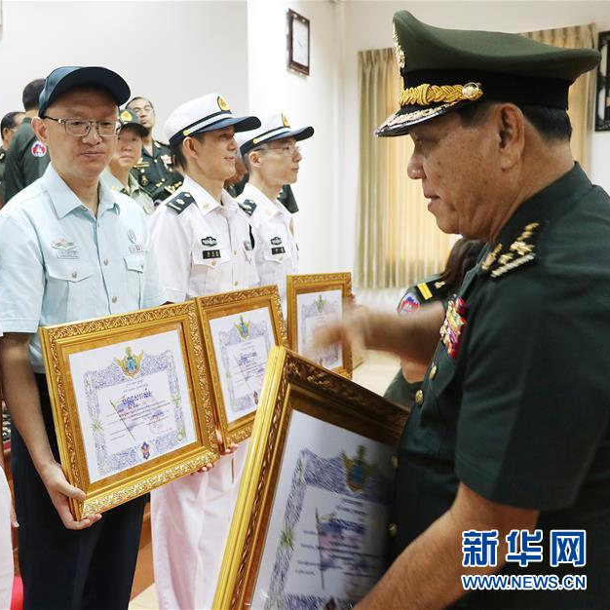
### need distance the green military cap near 476,71 to the certificate document near 132,402
Use cm. Leave out the unit.
105

### I'd like to know which is nearer the camera: the green military cap near 476,71 or the certificate document near 132,402.
green military cap

### The eyeglasses near 86,127 and the medal on chest near 453,326: which is further from the camera?
eyeglasses

### The spot at 523,491 is how far from the camera, in cm? Leave out the unit.
125

### Between the spot at 497,328 and the spot at 41,220, which is further from where the shot was taken?
spot at 41,220

### What's the distance to the spot at 541,444 from the camera position, in cm? Leave out the unit.
124

### How long would a straight line from the eyeglasses near 86,127 to the medal on chest near 453,326 be, in cm? Leave out the unit.
104

